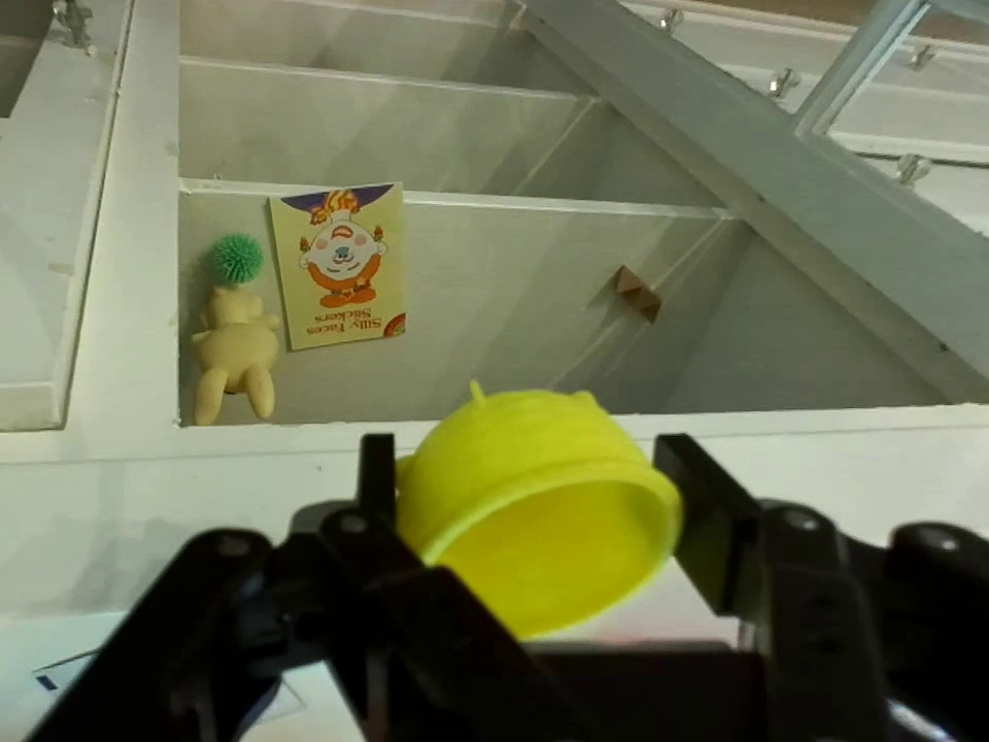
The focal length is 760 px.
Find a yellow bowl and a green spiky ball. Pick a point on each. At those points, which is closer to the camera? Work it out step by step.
Yellow bowl: pixel (540, 552), depth ≈ 17.5 cm
Green spiky ball: pixel (234, 254), depth ≈ 56.1 cm
Depths: 17.5 < 56.1
Answer: yellow bowl
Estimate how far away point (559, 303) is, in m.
0.695
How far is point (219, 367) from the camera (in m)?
0.546
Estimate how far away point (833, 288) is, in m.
0.577
